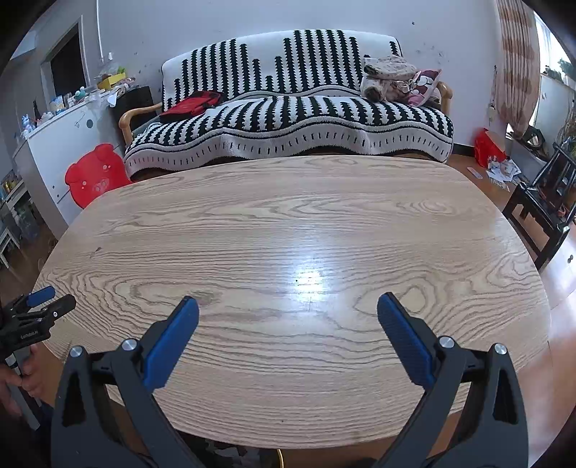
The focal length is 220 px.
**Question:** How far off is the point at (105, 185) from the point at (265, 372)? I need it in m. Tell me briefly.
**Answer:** Estimated: 1.146 meters.

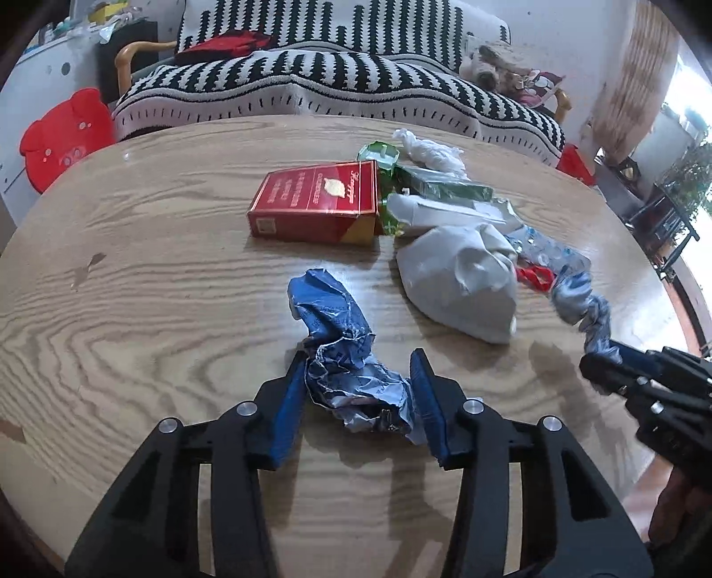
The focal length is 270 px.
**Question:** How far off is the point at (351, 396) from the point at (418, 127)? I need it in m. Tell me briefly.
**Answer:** Estimated: 0.410 meters.

